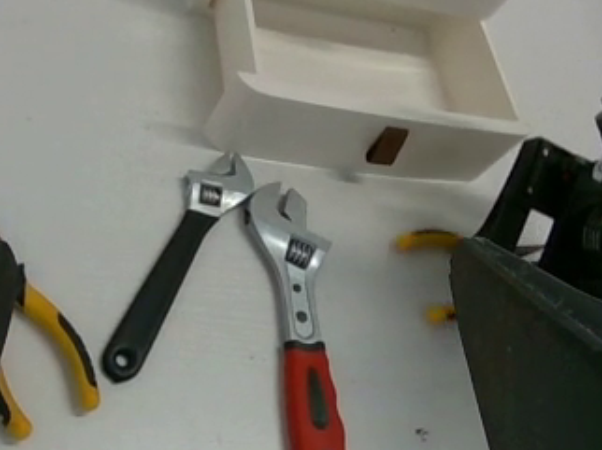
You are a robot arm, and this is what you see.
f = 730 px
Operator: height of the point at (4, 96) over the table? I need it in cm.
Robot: It's 0.0 centimeters up.
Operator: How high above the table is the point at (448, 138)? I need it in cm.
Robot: Its height is 5.7 centimeters.
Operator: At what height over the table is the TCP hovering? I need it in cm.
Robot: The tips are 29.3 centimeters up.
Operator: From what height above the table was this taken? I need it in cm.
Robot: It's 41.8 centimeters up.
